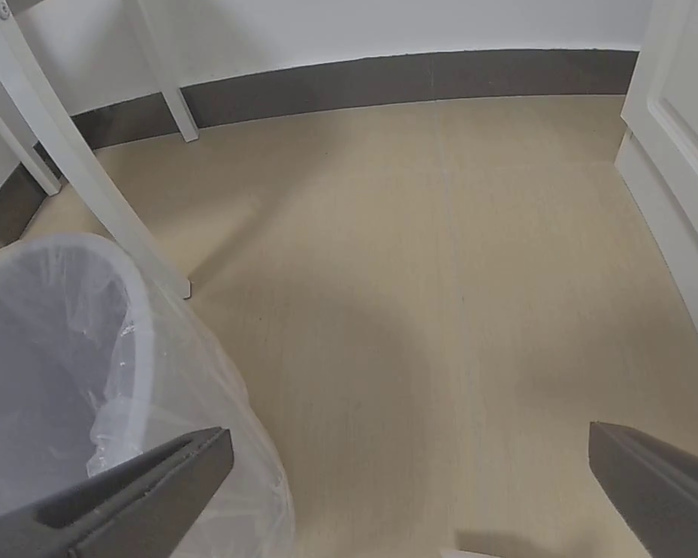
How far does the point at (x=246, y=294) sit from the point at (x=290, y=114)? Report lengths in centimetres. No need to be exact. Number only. 39
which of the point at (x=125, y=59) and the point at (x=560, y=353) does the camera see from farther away point at (x=125, y=59)
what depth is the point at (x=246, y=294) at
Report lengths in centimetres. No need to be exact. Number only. 48
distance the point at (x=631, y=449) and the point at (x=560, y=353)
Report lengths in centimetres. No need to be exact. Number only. 33
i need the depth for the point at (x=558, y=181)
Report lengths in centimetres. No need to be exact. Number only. 49
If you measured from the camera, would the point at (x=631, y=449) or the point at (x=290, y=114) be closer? point at (x=631, y=449)
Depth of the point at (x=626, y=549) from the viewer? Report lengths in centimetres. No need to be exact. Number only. 25
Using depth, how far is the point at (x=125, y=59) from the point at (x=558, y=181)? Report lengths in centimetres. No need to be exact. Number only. 77
